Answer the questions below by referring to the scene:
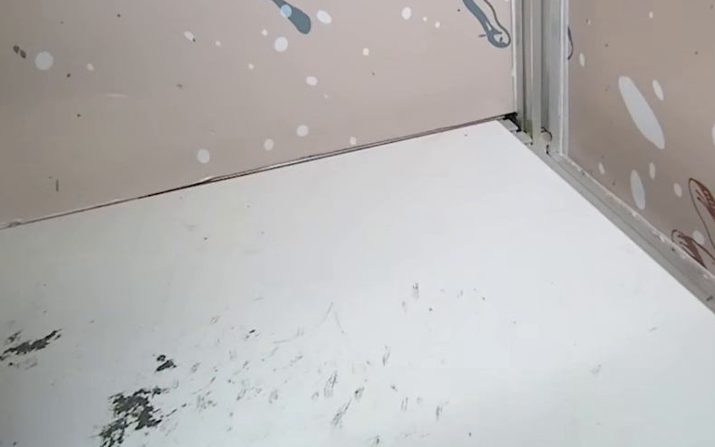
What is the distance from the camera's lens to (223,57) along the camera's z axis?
513mm

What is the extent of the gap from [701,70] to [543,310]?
170 millimetres

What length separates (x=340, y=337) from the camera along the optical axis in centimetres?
33.2

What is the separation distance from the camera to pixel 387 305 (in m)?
0.35

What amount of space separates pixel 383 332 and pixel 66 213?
1.036 feet

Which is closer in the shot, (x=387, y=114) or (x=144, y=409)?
(x=144, y=409)

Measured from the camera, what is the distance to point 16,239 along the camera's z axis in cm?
47.5

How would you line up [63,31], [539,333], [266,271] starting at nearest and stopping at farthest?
[539,333]
[266,271]
[63,31]

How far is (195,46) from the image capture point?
50.6 centimetres

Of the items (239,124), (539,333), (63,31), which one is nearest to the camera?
(539,333)

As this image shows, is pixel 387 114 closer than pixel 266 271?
No

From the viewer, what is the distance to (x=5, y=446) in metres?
0.31

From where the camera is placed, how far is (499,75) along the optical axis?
55.7cm

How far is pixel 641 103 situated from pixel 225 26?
32.1 cm

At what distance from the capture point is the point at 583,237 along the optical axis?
14.47 inches

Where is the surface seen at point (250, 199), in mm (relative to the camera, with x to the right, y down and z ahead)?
(-70, -17, 472)

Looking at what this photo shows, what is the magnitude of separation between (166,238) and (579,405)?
0.962 ft

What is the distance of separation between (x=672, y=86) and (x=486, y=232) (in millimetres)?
154

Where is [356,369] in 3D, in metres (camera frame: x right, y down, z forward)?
(0.003, 0.066, 0.311)

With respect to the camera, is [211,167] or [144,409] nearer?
[144,409]

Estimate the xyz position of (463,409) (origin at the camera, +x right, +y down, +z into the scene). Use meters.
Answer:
(0.050, 0.078, 0.277)

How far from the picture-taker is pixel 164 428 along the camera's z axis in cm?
30.4

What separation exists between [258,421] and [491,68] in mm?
376
